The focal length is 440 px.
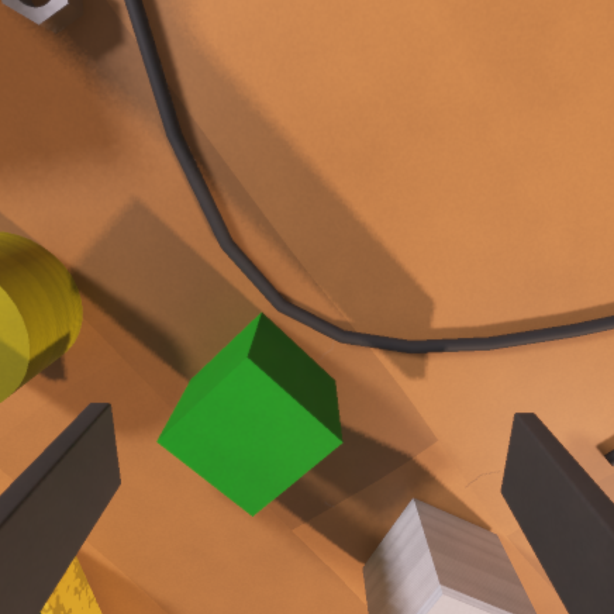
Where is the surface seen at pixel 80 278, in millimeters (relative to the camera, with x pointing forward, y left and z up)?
(112, 57, 7)

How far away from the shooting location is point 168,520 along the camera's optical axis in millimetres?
136

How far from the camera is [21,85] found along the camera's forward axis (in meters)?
0.098

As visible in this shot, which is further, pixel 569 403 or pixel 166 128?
pixel 569 403

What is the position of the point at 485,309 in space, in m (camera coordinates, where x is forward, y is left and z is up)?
(0.114, -0.047, 0.000)

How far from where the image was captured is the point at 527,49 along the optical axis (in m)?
0.095

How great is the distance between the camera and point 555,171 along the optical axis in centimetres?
10.2

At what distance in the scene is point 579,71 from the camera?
0.096 metres

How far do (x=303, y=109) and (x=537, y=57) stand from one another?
0.174 feet

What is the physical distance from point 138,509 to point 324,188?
0.359 ft

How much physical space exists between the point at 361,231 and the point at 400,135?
24 millimetres

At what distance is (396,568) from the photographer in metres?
0.123

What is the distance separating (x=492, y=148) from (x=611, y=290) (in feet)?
0.164

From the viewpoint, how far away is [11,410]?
0.406ft

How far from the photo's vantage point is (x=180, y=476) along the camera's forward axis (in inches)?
5.14

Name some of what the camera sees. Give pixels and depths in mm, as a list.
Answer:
- cube (445, 603): 104 mm
- block (255, 417): 92 mm
